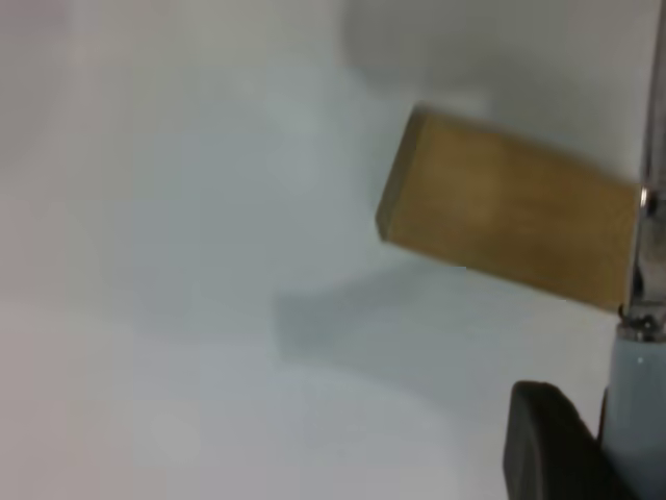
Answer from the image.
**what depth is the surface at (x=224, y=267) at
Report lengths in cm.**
about 17.8 centimetres

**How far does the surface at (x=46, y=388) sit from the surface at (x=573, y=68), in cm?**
about 17.1 centimetres

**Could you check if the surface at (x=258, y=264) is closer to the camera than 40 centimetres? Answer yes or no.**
yes

